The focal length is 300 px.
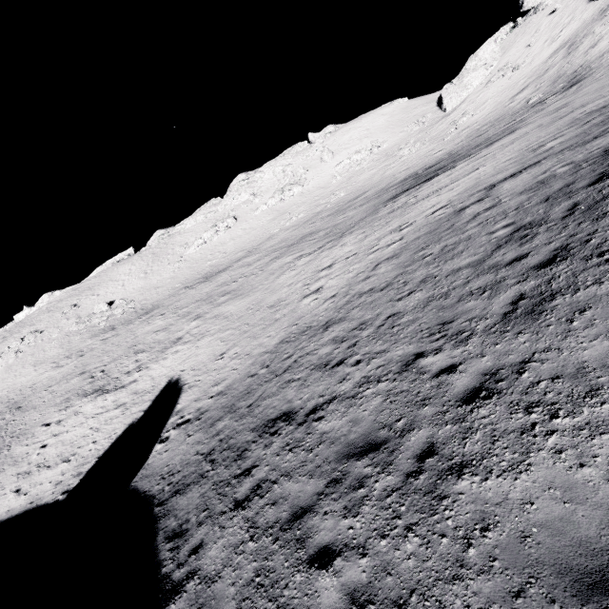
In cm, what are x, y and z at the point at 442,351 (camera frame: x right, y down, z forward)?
(325, 111, 721)

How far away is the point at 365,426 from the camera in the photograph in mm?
6840

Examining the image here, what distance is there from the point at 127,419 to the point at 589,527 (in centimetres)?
2306

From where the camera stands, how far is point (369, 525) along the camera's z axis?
4809mm

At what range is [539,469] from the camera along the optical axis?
3.91m

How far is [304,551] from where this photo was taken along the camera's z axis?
520cm

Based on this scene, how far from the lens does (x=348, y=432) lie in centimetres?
708

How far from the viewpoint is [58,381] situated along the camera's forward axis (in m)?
32.8

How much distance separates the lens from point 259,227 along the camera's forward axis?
190 feet

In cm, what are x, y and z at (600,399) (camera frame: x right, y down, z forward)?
(400, 128, 411)

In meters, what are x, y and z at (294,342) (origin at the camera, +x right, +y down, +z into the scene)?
(-0.49, 1.85, 14.96)

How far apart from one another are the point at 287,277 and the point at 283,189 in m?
44.5

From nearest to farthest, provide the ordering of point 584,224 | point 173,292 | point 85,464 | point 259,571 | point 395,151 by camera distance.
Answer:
point 259,571 → point 584,224 → point 85,464 → point 173,292 → point 395,151

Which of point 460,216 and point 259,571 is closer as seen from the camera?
point 259,571

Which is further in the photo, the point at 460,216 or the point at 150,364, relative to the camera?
the point at 150,364

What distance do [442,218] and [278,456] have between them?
44.3 ft

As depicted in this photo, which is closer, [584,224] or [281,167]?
[584,224]

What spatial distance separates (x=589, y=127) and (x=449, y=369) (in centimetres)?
1485

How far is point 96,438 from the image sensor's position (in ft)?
64.7

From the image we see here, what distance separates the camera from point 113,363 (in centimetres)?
3041

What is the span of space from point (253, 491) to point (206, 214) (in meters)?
75.1

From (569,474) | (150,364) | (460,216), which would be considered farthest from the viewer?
(150,364)

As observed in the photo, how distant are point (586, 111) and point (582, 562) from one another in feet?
73.5
